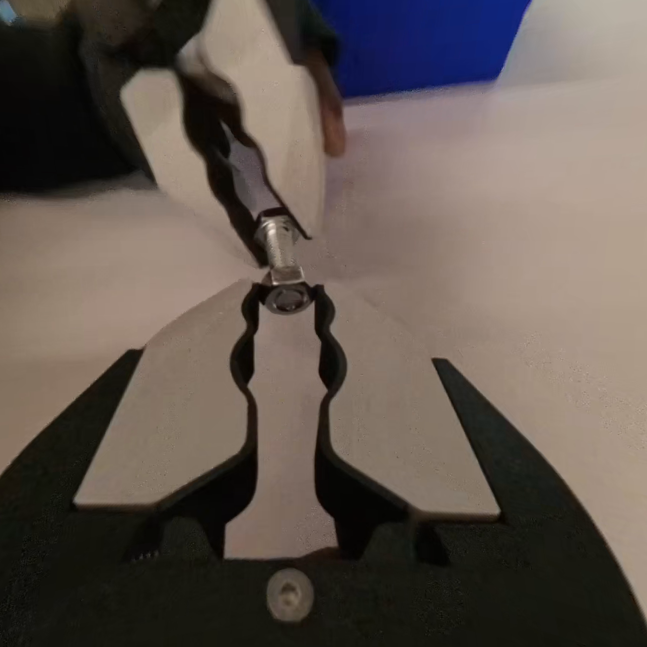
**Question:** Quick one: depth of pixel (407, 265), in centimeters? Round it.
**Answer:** around 23 cm

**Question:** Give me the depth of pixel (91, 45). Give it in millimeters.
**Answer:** around 159 mm

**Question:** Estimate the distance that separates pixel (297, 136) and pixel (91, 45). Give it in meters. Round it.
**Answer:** around 0.11 m

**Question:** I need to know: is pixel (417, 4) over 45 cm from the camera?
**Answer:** no

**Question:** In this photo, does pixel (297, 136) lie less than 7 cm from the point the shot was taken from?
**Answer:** no

